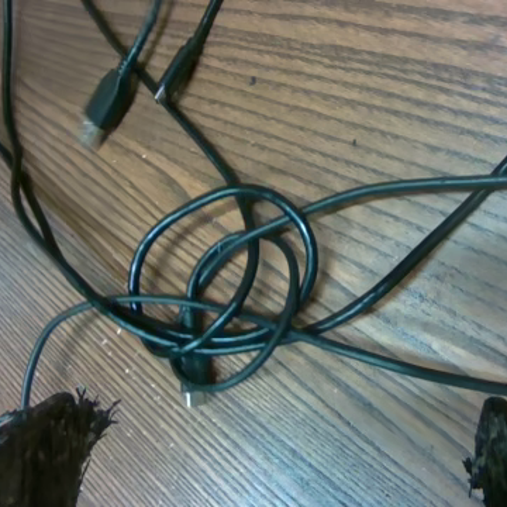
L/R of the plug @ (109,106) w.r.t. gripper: left
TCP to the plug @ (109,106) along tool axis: 6.6 inches
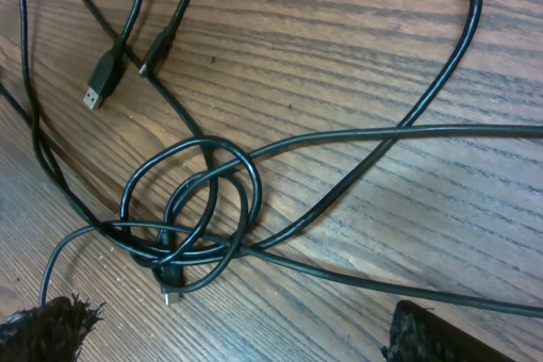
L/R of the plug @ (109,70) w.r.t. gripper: left
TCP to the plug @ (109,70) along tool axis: 6.7 inches
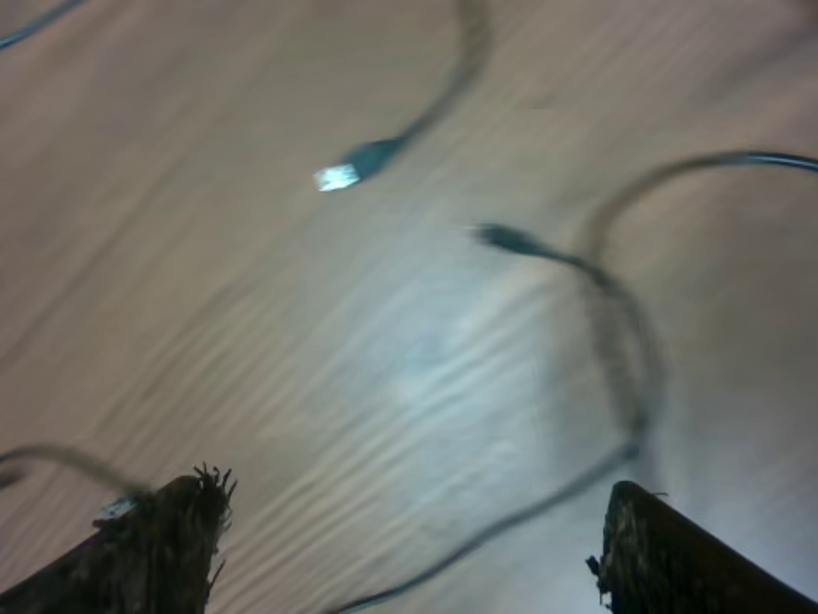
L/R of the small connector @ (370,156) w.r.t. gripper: left
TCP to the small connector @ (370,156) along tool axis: 10.2 inches
